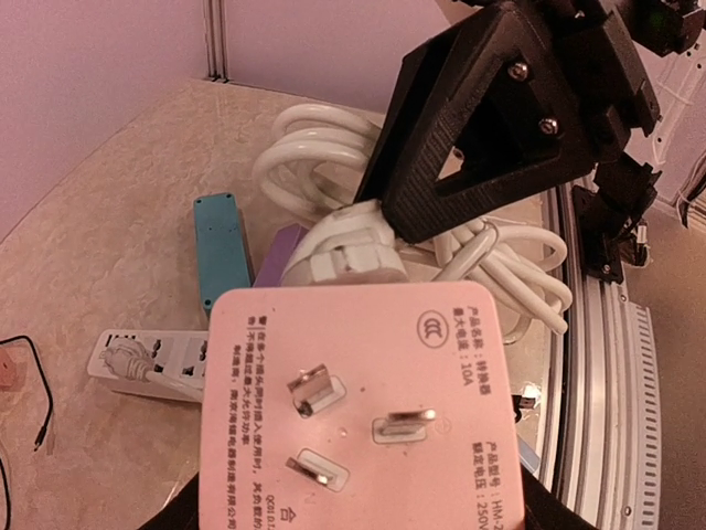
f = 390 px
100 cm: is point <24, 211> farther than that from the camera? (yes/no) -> No.
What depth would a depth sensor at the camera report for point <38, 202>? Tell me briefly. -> About 44 cm from the camera.
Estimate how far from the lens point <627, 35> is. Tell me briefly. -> Depth: 9 cm.
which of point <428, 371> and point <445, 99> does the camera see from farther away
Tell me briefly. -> I'd go with point <445, 99>.
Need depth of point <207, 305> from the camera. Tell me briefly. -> Approximately 34 cm.
